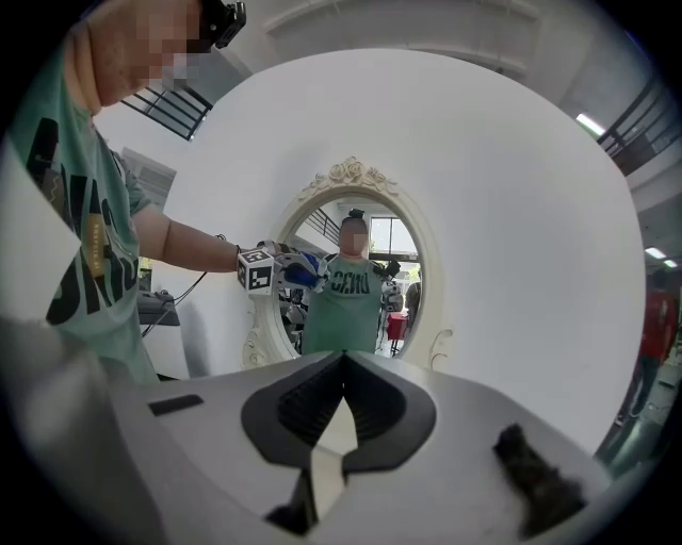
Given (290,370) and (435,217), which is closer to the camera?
(290,370)

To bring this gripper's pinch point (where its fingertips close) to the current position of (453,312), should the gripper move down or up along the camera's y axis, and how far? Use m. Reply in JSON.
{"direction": "down", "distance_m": 0.039}

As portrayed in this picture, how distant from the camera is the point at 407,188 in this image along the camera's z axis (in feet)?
1.215

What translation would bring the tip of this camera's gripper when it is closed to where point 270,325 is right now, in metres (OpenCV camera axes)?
(-0.230, 0.122, 0.379)

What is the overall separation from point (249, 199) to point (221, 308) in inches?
18.80

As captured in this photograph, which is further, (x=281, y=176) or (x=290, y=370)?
(x=281, y=176)

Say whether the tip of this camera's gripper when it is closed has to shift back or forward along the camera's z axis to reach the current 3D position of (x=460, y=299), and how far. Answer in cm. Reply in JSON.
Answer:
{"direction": "forward", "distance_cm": 20.8}

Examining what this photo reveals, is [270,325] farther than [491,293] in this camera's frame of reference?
Yes

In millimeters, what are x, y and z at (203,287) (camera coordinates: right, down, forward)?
(-703, 81, 659)

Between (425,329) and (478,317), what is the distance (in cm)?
13.1

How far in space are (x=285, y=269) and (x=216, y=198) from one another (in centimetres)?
70.0

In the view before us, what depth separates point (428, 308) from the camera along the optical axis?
335 millimetres

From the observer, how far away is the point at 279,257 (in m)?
0.357

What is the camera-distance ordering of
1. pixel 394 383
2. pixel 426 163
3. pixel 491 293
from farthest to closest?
1. pixel 426 163
2. pixel 491 293
3. pixel 394 383

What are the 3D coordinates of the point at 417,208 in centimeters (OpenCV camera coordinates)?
(18.3, -15.7, 36.1)

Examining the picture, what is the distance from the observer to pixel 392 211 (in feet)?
1.338

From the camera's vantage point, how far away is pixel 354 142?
430mm

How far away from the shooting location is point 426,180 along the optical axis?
35.6 centimetres

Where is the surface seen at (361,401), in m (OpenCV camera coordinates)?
(0.011, 0.078, 0.081)

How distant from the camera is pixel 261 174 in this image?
564mm

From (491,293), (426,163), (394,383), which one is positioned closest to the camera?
(394,383)

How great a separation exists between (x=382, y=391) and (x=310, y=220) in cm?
50.7

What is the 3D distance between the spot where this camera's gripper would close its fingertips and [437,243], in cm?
34.8

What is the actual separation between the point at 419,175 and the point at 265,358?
2.356ft

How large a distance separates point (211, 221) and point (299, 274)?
0.656 meters

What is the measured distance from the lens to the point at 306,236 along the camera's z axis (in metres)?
0.509

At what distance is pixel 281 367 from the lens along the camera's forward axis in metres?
0.076
